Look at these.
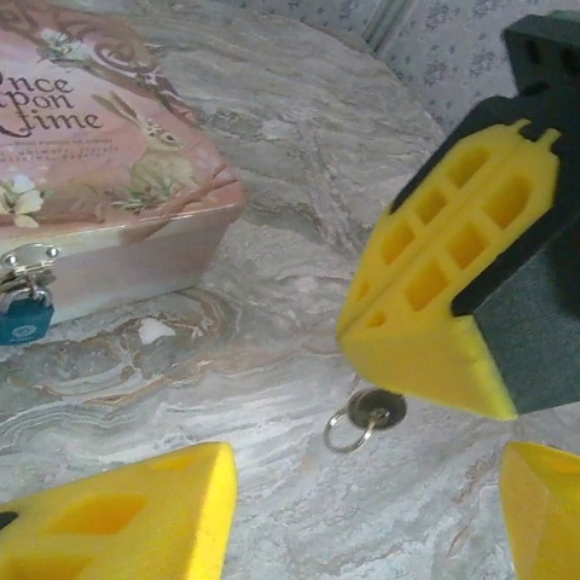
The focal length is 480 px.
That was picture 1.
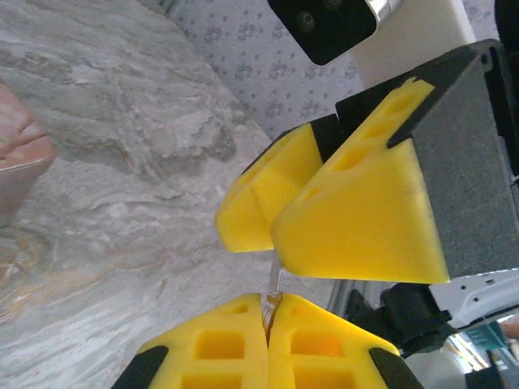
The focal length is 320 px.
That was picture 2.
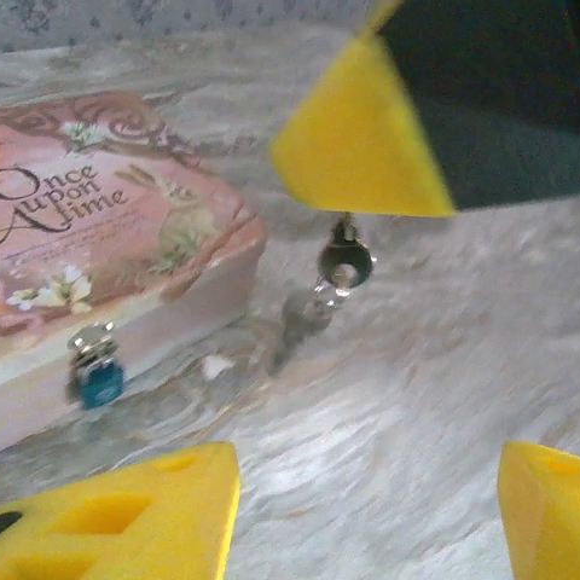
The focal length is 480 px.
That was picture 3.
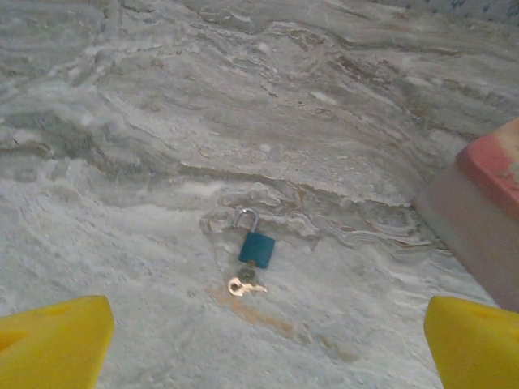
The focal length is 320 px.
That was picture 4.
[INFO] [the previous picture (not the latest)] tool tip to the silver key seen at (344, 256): 5.2 centimetres
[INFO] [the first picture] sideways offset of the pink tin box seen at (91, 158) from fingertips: left 14.4 centimetres
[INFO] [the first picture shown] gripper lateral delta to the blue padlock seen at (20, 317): left 16.6 centimetres
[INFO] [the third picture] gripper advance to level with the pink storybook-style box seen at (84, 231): 18.5 centimetres
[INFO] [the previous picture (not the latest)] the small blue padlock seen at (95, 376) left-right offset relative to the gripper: left 14.9 centimetres
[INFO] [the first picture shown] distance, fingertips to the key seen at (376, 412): 3.7 centimetres
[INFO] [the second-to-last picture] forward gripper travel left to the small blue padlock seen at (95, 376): 14.3 centimetres
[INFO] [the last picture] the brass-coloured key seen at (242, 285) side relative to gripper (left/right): left
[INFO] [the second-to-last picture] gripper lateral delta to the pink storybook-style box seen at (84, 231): left 16.1 centimetres
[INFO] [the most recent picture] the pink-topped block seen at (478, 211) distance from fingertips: 24.3 centimetres
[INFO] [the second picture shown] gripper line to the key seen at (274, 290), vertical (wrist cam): up 1.1 centimetres
